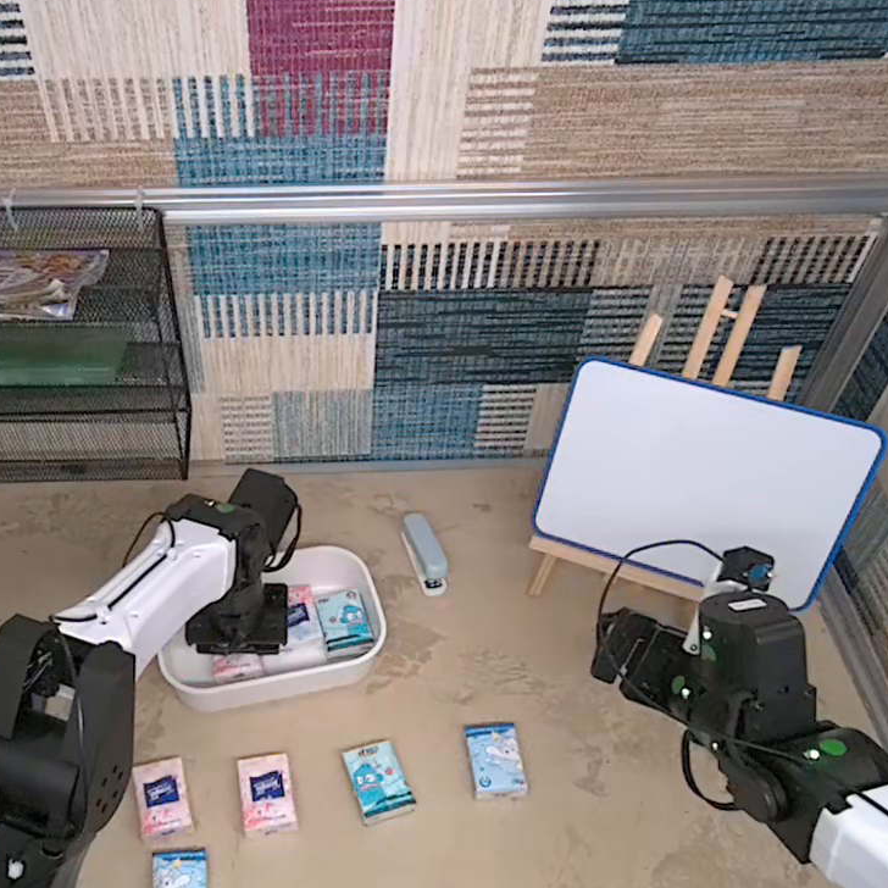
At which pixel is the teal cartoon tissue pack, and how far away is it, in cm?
(379, 787), 91.6 cm
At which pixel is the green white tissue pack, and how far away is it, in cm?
(344, 616), 104.2 cm
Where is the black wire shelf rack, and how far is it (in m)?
(136, 429), 1.214 m
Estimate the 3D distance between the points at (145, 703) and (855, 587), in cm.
86.4
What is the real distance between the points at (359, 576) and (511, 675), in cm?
20.3
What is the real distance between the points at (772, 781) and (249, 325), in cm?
76.0
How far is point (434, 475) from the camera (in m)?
1.256
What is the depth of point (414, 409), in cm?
120.6
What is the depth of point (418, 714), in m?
1.020
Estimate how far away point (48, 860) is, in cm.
59.9
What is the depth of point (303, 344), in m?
1.125
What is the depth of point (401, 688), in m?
1.026
